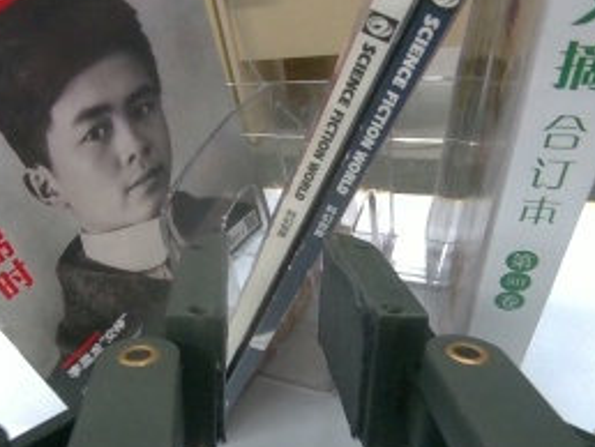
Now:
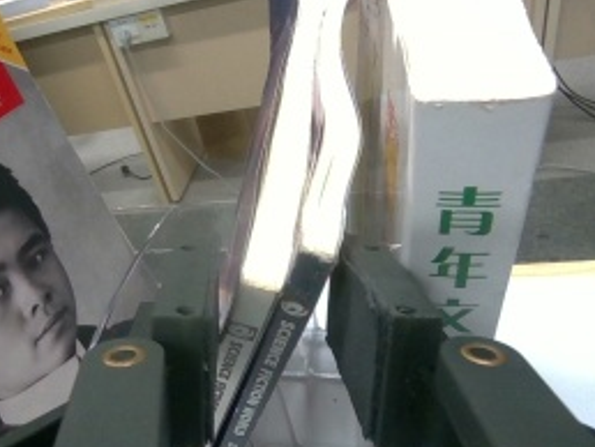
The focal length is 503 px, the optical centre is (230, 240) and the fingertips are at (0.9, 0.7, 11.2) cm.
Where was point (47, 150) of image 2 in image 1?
[177, 1]
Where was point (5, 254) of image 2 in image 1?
[114, 96]
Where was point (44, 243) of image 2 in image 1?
[154, 96]
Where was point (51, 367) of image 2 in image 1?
[138, 219]
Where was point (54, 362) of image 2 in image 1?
[141, 215]
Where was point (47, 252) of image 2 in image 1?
[154, 106]
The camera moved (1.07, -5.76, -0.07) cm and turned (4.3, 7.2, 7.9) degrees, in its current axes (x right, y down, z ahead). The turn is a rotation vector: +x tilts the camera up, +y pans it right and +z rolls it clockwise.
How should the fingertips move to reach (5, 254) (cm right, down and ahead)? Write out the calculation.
Same point in image 1: (114, 96)
Lens distortion: small
Without the rotation = (114, 96) rotated by (-4.3, -7.2, -7.9) degrees = (31, 153)
Disparity in y = 153 − 254 = -101 px
Pixels from centre = 153 − 240 = -87 px
Depth = (focal length × move down − pixels from centre × move ahead) / disparity = (503 × (-5.76) − (-87) × (-0.07)) / (-101) = (-2897.28 − 6.09) / (-101) = -2903.37 / (-101) = 28.7 cm
Right of the camera = (x − centre x) × depth / focal length = (5 − 230) × 28.7 / 503 = -12.8 cm
Down from the camera = (y − centre y) × depth / focal length = (254 − 240) × 28.7 / 503 = 0.8 cm
From the fingertips = (right, down, depth) − fingertips = (-12.8, 0.8, 28.7) − (0.9, 0.7, 11.2) = (-13.7, 0.1, 17.5) cm
Is that point where the fingertips would close? no
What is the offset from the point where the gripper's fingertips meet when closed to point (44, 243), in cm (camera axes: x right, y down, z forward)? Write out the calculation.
Same point in image 1: (154, 96)
Lens distortion: small
Without the rotation = (154, 96) rotated by (-4.3, -7.2, -7.9) degrees = (73, 149)
Disparity in y = 149 − 243 = -94 px
Pixels from centre = 149 − 240 = -91 px
Depth = (focal length × move down − pixels from centre × move ahead) / disparity = (503 × (-5.76) − (-91) × (-0.07)) / (-94) = (-2897.28 − 6.37) / (-94) = -2903.65 / (-94) = 30.9 cm
Right of the camera = (x − centre x) × depth / focal length = (44 − 230) × 30.9 / 503 = -11.4 cm
Down from the camera = (y − centre y) × depth / focal length = (243 − 240) × 30.9 / 503 = 0.2 cm
From the fingertips = (right, down, depth) − fingertips = (-11.4, 0.2, 30.9) − (0.9, 0.7, 11.2) = (-12.3, -0.5, 19.7) cm
Is that point where the fingertips would close? no
